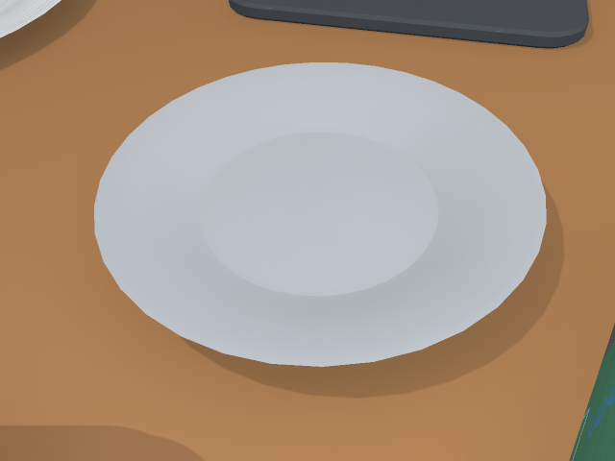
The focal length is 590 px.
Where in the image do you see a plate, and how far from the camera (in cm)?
[320, 214], 24.0 cm

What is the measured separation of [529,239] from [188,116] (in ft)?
0.51

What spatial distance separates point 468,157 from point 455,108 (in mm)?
30

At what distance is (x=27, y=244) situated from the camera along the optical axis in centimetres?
23.9

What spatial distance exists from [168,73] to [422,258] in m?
0.19

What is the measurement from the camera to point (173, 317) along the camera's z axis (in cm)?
18.9

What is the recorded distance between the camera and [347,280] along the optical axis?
0.707 feet

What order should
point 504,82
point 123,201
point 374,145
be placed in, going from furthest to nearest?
point 504,82 → point 374,145 → point 123,201

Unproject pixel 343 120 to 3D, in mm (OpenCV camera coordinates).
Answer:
(17, -52, 280)

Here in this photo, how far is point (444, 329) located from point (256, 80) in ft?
0.53

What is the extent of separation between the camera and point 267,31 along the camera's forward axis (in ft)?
1.18

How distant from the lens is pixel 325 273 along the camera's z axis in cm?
21.8

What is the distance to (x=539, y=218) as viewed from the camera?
21.4cm

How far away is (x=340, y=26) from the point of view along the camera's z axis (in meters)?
0.36

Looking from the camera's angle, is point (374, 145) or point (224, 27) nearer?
point (374, 145)

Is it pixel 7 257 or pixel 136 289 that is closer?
pixel 136 289

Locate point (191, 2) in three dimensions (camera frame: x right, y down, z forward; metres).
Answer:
(-0.076, -0.150, 0.389)

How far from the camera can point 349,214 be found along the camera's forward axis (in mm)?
240
